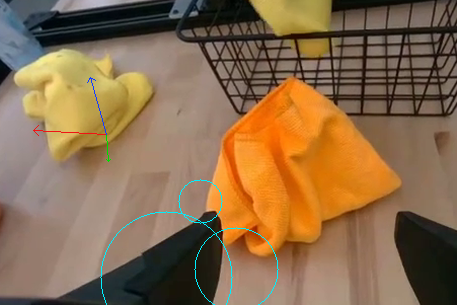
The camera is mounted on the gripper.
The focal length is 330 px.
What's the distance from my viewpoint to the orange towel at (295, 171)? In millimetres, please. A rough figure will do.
254
